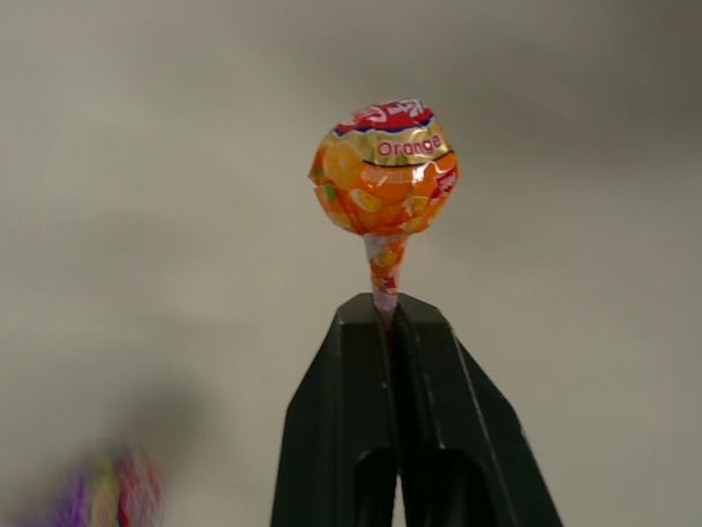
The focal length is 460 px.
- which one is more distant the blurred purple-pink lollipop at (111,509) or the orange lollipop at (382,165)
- the blurred purple-pink lollipop
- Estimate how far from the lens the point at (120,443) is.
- about 15.8 centimetres
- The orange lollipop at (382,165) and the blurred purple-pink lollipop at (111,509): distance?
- about 15.1 centimetres
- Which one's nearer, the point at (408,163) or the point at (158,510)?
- the point at (408,163)
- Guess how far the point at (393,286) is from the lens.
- about 8.9 centimetres
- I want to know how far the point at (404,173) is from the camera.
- about 8.1 centimetres
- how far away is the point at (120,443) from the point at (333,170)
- about 13.4 centimetres
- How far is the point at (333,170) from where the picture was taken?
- about 8.4 centimetres
